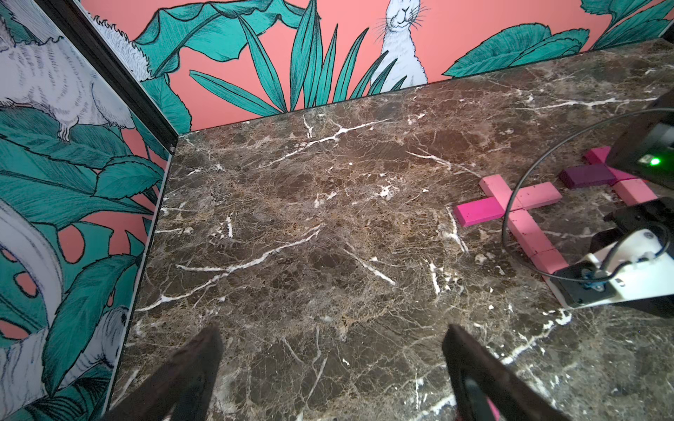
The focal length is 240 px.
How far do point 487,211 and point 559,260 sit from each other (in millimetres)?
95

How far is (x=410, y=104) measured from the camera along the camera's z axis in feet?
1.650

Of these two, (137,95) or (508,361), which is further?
(137,95)

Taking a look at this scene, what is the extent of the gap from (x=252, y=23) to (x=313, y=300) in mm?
452

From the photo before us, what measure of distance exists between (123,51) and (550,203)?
74.2cm

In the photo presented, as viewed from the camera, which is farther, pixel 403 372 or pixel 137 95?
pixel 137 95

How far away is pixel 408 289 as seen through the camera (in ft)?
1.027

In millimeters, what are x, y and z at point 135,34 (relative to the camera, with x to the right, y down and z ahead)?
(-334, -271, 402)

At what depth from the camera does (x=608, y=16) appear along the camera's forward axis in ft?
1.707

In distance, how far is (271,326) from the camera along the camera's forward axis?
30.6cm

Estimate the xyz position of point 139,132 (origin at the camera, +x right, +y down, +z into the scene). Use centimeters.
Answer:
(-38.9, -13.7, 47.9)

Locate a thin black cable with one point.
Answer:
(504,234)

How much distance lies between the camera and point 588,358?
25.9cm

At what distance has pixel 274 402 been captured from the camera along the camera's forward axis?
0.869ft

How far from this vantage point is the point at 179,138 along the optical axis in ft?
1.711

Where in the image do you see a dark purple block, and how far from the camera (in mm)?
(587,176), 357 mm

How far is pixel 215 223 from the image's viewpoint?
0.397 meters

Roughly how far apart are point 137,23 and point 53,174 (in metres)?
0.263

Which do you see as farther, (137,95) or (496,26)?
(496,26)
